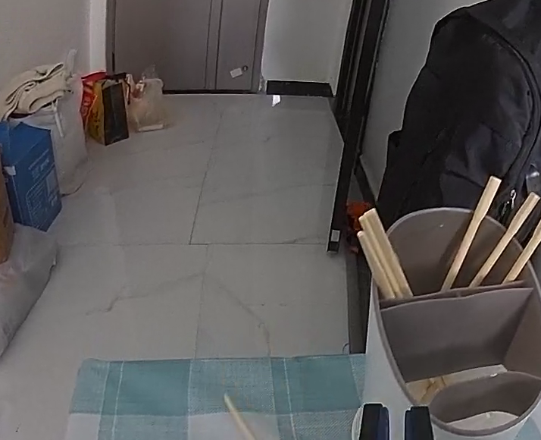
* **extra camera distance the point at (185, 80) compared to the point at (181, 416):** 213 centimeters.
* **Euclidean the point at (185, 80)–the point at (300, 7):** 71 centimeters.
* **proximity winner the point at (100, 310) vs the point at (267, 6):** The point at (100, 310).
* **distance from the point at (100, 310) to the point at (181, 416):** 78 centimeters.
